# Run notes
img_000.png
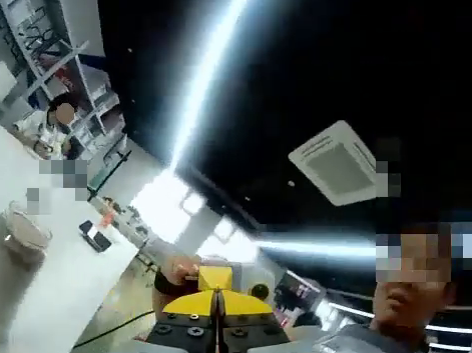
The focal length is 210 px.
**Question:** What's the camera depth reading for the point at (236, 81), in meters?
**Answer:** 2.20

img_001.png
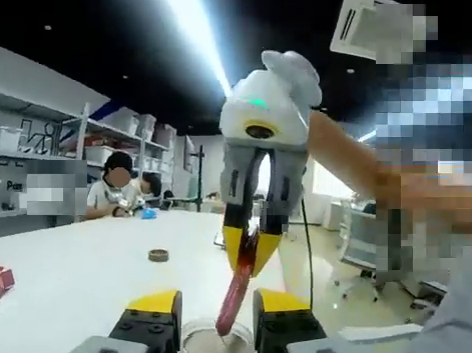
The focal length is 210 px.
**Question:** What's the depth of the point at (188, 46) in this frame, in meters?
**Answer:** 2.18

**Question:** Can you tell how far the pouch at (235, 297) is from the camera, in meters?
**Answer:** 0.14

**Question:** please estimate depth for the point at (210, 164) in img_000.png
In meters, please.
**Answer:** 4.10

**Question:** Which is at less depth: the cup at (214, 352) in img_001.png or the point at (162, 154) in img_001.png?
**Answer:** cup at (214, 352) in img_001.png

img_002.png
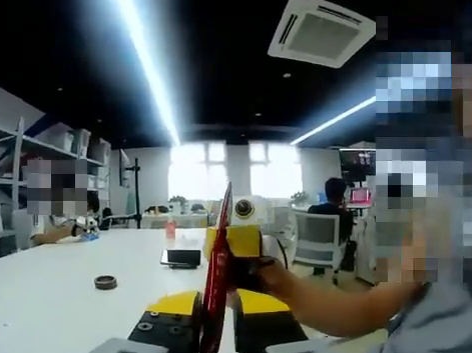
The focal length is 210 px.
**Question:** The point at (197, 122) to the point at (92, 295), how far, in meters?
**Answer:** 4.13

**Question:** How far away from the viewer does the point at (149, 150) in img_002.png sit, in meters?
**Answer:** 5.28

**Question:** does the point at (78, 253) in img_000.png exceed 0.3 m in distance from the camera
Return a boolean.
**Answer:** true

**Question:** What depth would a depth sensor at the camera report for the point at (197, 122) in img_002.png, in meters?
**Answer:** 4.28

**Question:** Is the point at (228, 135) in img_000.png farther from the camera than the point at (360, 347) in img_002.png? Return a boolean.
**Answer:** true

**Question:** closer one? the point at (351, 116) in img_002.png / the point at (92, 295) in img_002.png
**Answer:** point at (92, 295) in img_002.png

